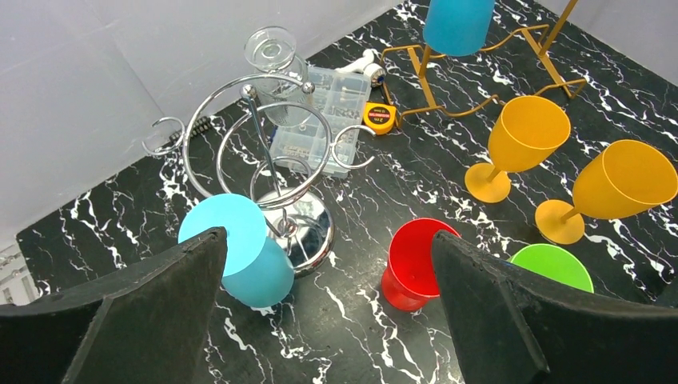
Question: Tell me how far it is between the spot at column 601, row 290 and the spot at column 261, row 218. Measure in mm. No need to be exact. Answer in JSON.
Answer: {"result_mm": 510}

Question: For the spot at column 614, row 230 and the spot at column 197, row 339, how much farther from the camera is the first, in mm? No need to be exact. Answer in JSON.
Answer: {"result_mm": 417}

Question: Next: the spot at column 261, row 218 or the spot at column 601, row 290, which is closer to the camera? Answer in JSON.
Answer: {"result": "spot at column 261, row 218"}

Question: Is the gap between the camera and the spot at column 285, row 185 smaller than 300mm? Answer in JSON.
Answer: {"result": false}

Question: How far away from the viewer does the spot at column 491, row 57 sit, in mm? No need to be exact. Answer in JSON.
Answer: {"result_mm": 698}

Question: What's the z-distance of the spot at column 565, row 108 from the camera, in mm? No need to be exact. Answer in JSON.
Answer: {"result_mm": 639}

